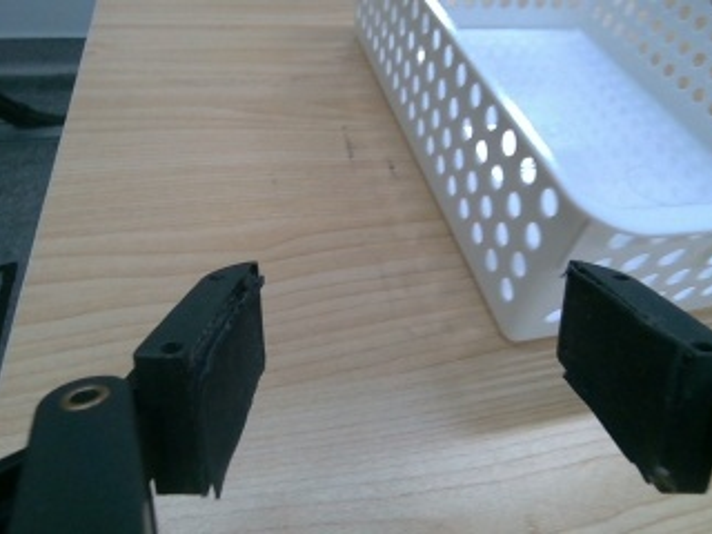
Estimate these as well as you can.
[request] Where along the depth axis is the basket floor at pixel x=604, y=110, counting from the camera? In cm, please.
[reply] Around 31.8 centimetres.
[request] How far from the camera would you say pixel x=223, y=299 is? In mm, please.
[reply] Around 83 millimetres.
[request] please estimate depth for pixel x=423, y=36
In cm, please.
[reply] 22.9 centimetres from the camera.
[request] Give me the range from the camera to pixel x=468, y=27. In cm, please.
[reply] It's about 37.2 centimetres away.
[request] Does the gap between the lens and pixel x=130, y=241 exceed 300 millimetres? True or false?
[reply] false
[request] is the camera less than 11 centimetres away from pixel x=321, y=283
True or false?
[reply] false
